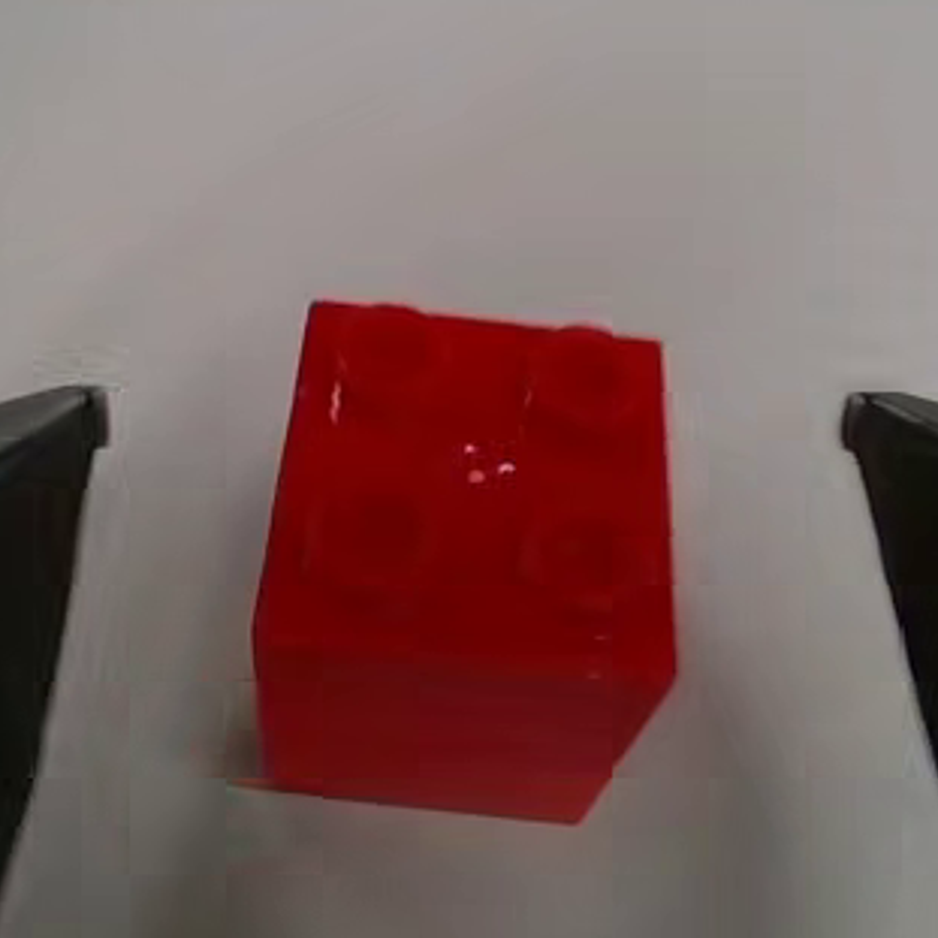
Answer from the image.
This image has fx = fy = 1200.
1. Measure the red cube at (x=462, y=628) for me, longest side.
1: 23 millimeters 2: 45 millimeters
2
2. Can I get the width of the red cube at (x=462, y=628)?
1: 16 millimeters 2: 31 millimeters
2
